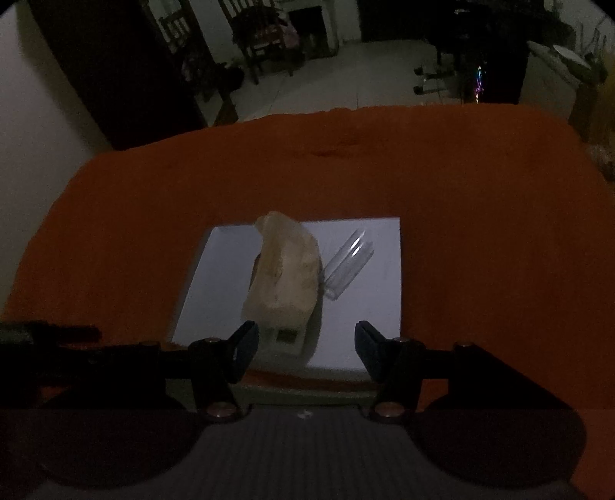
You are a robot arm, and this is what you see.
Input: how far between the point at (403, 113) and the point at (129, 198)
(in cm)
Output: Close to 79 cm.
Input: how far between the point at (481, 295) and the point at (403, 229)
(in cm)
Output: Close to 17 cm.
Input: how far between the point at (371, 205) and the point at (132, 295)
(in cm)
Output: Close to 51 cm.
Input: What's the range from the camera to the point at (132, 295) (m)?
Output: About 0.51 m from the camera.
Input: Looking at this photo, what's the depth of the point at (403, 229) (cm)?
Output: The depth is 45 cm.
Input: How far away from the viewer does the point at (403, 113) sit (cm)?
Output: Its depth is about 63 cm.
